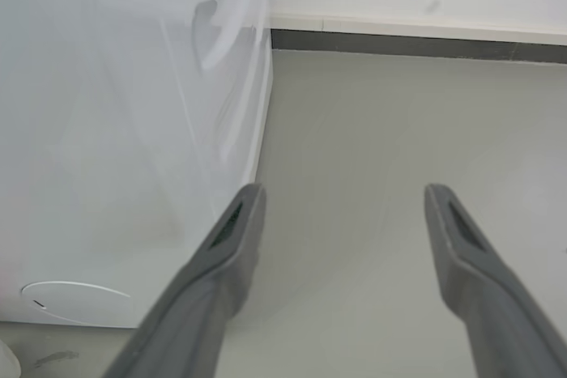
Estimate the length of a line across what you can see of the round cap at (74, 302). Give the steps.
True size ≈ 9.8 cm
Edges: (21, 298), (133, 308)
Size in the image = √((133 − 21)² + (308 − 298)²) = 112 px
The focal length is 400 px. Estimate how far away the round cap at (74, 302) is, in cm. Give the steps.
Distance from the camera = focal length × true size / size in the image = 400 × 9.8 / 112 = 35.0 cm
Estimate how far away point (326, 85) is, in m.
0.774
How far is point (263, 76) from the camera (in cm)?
65.1
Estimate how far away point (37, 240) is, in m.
0.278
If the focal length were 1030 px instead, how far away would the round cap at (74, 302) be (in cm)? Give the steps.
Distance from the camera = focal length × true size / size in the image = 1030 × 9.8 / 112 = 90.1 cm
